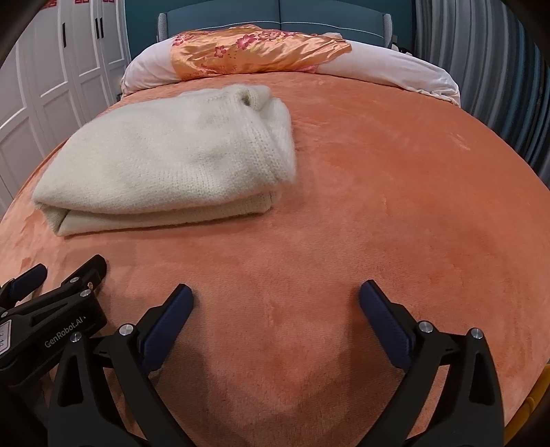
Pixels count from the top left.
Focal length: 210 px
pixel [210, 150] z distance from camera: 118 millimeters.
pixel [279, 139] z distance from camera: 120 millimeters.
pixel [256, 89] z distance from camera: 153 millimeters.
pixel [240, 73] z distance from camera: 715 millimeters.
pixel [267, 195] z distance from camera: 138 millimeters.
pixel [110, 221] z distance from camera: 133 millimeters.
